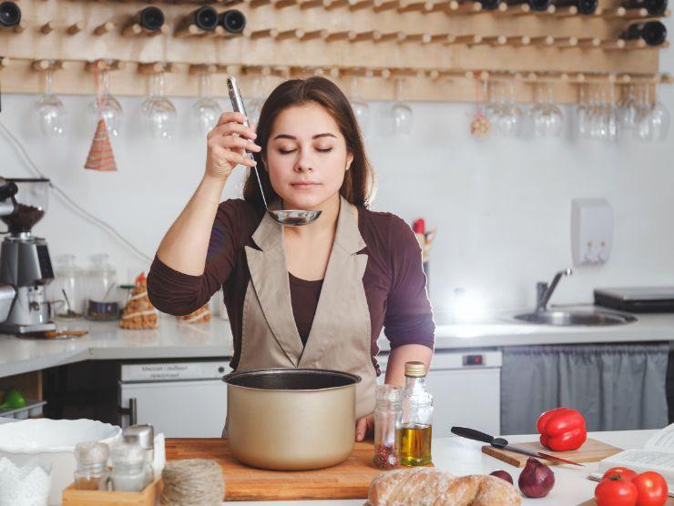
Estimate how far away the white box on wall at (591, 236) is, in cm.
397.5
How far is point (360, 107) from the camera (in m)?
3.37
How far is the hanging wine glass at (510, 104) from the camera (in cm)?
356.1
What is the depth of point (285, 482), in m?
1.46
